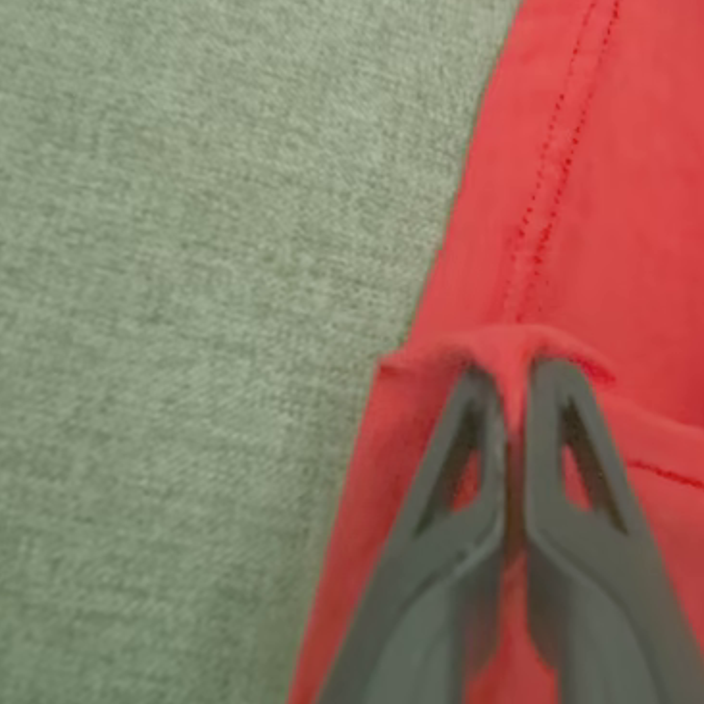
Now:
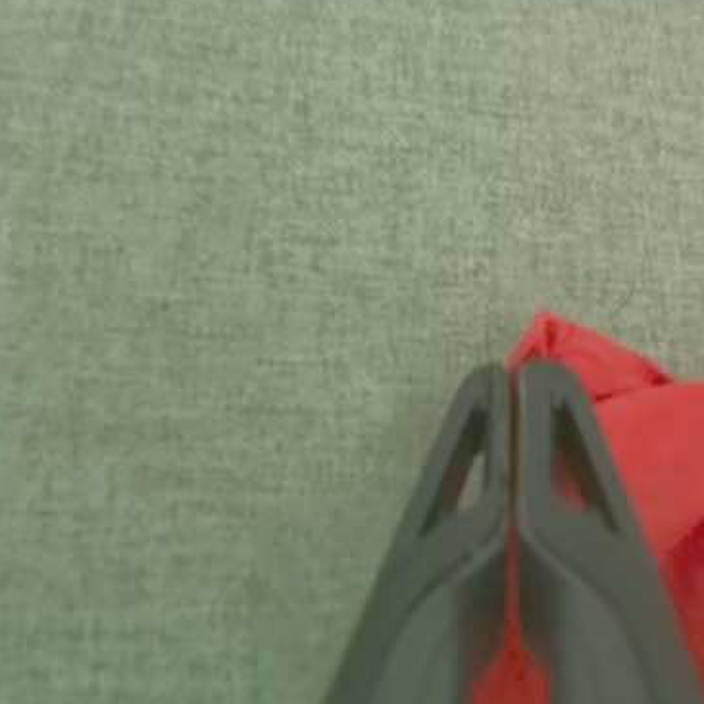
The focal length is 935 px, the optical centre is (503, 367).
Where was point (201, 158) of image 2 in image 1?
out of view
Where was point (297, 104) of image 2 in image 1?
out of view
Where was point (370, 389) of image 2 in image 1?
out of view
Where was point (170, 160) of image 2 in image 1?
out of view
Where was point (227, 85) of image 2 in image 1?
out of view
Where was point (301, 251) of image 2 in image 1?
out of view
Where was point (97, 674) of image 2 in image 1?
out of view
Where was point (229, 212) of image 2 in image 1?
out of view
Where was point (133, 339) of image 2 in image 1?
out of view
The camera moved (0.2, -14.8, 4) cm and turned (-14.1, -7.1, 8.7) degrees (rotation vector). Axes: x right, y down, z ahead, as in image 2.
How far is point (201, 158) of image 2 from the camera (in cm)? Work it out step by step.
In image 1: out of view, so can't triangulate
Depth by eye ≈ 11.4 cm
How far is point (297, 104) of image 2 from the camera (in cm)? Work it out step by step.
In image 1: out of view, so can't triangulate
Depth by eye ≈ 11.9 cm
